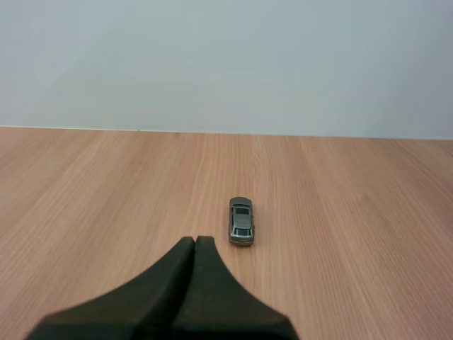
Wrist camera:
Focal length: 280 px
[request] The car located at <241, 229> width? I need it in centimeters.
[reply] 2.4cm.
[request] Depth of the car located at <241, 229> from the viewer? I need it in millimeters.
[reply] 277mm.
